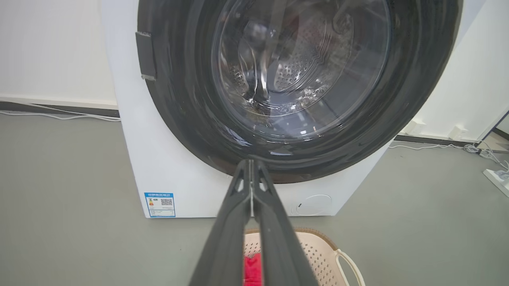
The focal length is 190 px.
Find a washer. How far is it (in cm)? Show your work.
Location: (283, 82)
Edge pixels: (119, 108), (418, 108)
Size in pixels = 418 - 119 = 299 px
True size: about 52.4 cm
Depth = focal length * true size / size in pixels = 190 * 52.4 / 299 = 33.3 cm
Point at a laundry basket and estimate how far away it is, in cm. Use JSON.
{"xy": [322, 252], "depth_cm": 38.2}
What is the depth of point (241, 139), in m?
0.370
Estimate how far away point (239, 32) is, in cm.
29.6
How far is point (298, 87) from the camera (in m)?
0.369
